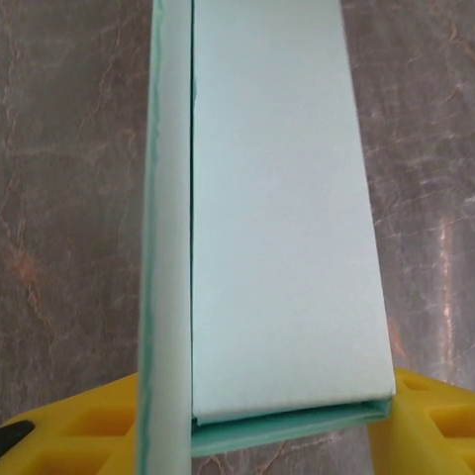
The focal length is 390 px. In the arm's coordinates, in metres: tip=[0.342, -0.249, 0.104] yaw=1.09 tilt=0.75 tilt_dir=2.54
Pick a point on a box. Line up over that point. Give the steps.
Box: at (271, 218)
Where the gripper would land: (281, 382)
Gap right in the image: about -0.005 m
Gap up in the image: about 0.033 m
Image right, in the arm's axes = (cos(yaw), sin(yaw)) = (cos(1.09), sin(1.09)) = (0.462, 0.887)
Image up, in the arm's axes = (-sin(yaw), cos(yaw)) = (-0.887, 0.462)
Move = gap right * image right + gap up * image up = -0.005 * (0.462, 0.887) + 0.033 * (-0.887, 0.462) = (-0.032, 0.011) m
Target = tip + move = (0.342, -0.249) + (-0.032, 0.011) = (0.310, -0.238) m
Length of the move = sqrt((-0.032)^2 + 0.011^2) = 0.034 m
Lined up already (within 0.02 m)? 0.034 >= 0.02, so no
